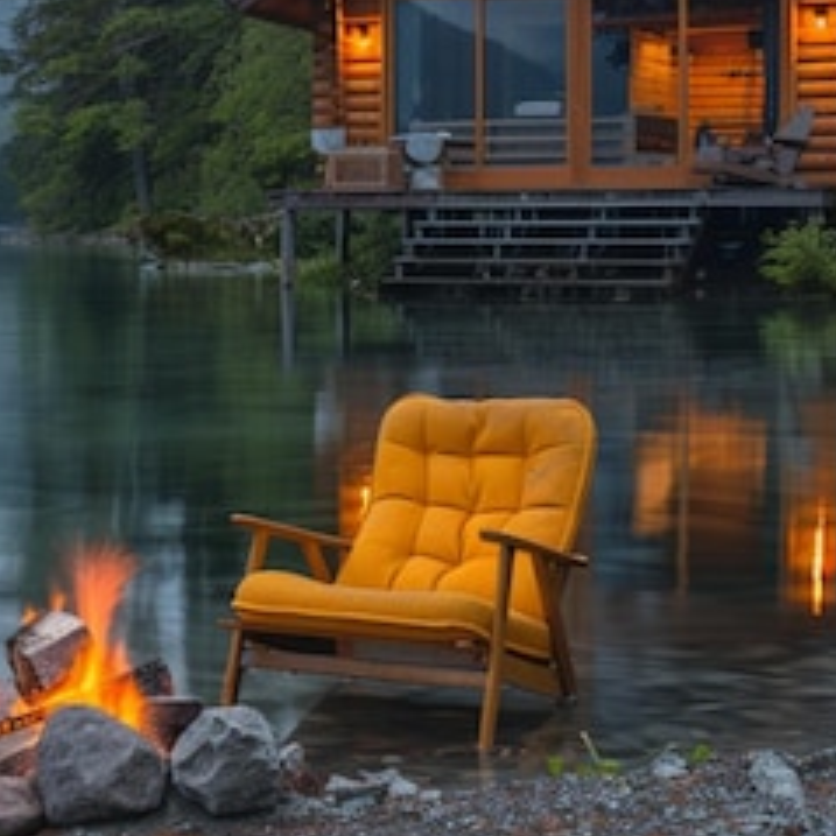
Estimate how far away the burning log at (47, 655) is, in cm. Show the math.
Edges: (13, 685), (83, 620)
Physical span ≈ 30.1 cm
Span in pixels = √((83 - 13)² + (685 - 620)²) = 96 px
Focal length ≈ 1780 px
Distance = focal length · physical span / span in pixels = 1780 · 30.1 / 96 = 558.1 cm
